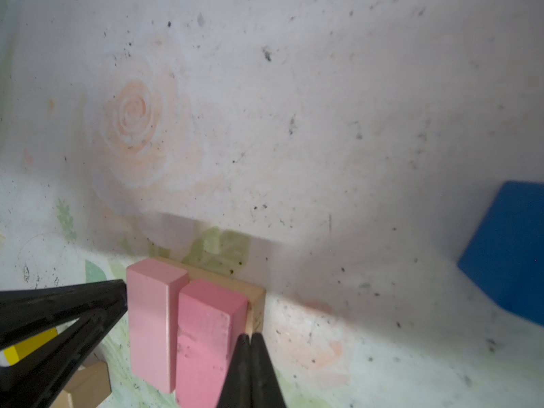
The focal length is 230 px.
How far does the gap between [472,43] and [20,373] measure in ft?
0.73

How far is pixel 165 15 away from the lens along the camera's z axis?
0.12 m

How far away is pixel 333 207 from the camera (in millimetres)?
100

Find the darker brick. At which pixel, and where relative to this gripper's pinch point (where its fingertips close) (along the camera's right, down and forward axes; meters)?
(205, 339), offset (-0.018, -0.001, 0.003)

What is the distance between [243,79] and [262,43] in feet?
0.05

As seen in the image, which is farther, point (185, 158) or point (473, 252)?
point (185, 158)

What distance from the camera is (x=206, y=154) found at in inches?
4.64

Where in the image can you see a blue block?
[530,254]

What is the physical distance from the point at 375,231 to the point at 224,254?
73 millimetres

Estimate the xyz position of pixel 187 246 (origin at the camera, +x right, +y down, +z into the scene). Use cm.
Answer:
(-5.0, 2.4, 12.9)

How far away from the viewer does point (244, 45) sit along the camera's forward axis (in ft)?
0.34

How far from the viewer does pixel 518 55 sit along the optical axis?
0.08 metres

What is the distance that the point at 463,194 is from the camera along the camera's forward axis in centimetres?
8.5

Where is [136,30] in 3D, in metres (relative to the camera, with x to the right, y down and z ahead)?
(-0.075, -0.089, 0.124)

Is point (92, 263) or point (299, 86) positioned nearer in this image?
point (299, 86)

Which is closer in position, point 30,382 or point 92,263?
point 30,382

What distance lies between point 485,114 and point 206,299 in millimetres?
117

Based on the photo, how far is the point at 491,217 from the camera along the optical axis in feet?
0.26

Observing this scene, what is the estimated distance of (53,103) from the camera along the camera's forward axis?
0.16 m
